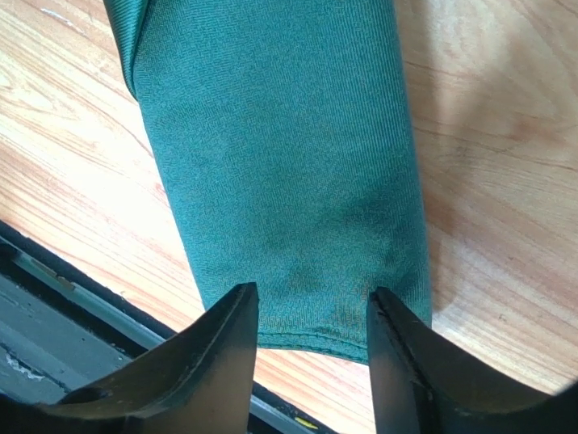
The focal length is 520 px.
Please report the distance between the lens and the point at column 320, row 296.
18.1 cm.
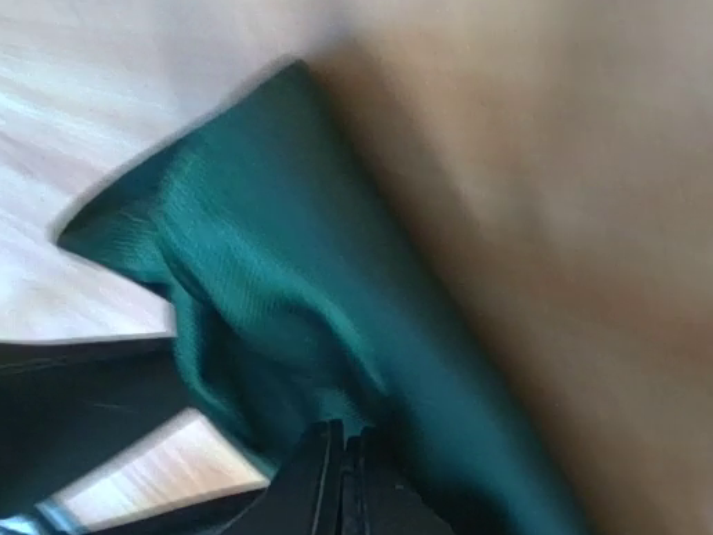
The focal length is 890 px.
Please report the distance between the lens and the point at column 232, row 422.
14.3 cm.
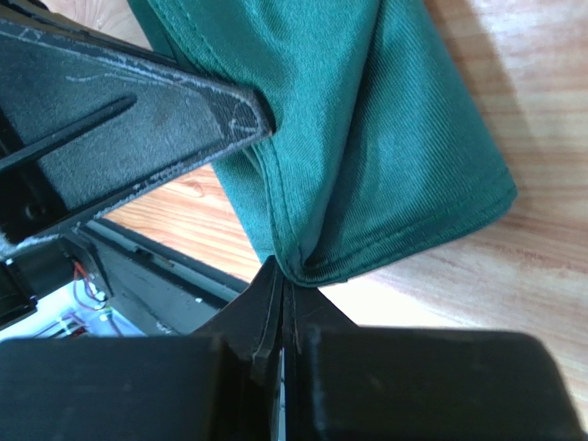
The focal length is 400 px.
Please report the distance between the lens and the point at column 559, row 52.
8.1 cm.
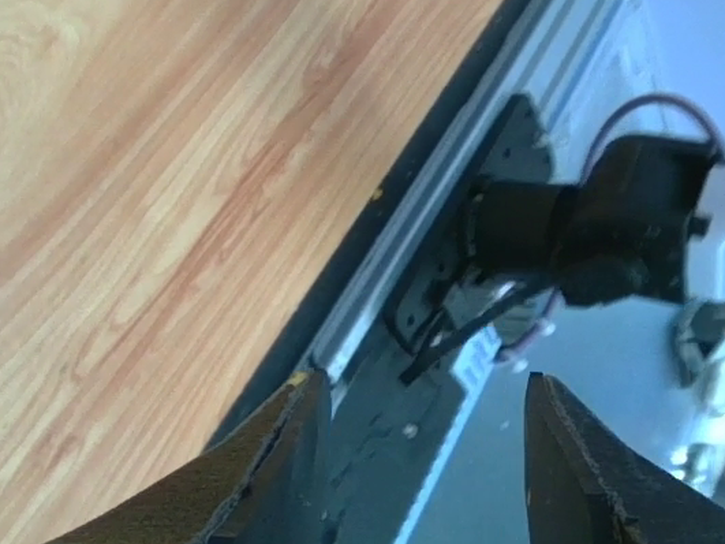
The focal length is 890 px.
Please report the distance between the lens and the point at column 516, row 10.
59.0 cm.
